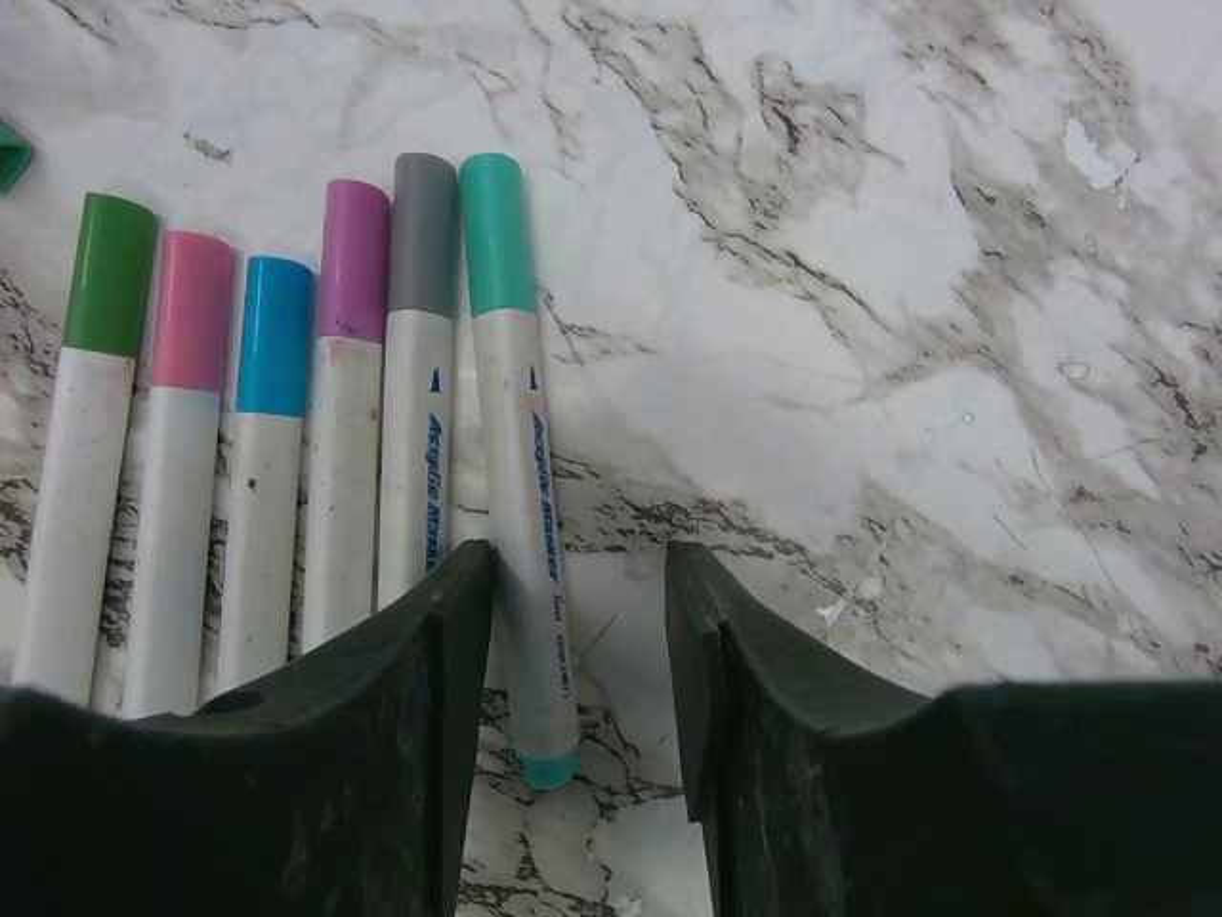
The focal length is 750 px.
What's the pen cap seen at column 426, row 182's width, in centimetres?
1.2 centimetres
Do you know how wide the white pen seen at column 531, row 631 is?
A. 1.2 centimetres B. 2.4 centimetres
A
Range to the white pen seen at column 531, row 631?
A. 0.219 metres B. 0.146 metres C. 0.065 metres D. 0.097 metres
B
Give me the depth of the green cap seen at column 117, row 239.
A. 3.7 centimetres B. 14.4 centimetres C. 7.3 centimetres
B
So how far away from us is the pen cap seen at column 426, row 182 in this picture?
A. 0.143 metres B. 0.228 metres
A
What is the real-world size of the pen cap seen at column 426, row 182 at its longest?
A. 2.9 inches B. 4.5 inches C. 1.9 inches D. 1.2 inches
D
